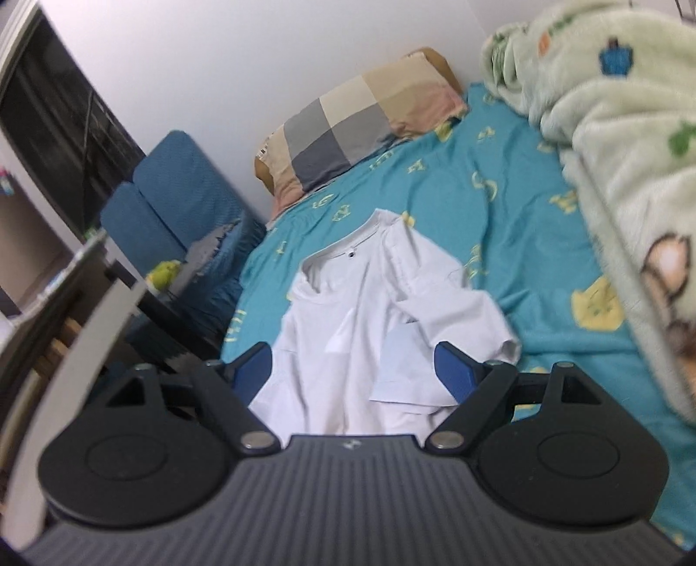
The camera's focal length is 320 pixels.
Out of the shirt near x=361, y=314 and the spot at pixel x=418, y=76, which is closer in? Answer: The shirt near x=361, y=314.
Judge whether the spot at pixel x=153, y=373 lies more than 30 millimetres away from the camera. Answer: Yes.
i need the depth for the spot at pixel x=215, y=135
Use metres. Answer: Approximately 1.289 metres.
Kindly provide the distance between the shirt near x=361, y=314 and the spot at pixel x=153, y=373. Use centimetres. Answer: Approximately 34.5 centimetres.
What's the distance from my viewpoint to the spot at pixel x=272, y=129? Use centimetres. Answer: Approximately 129.2 centimetres.
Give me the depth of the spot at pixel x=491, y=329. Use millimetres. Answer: Approximately 274 millimetres.
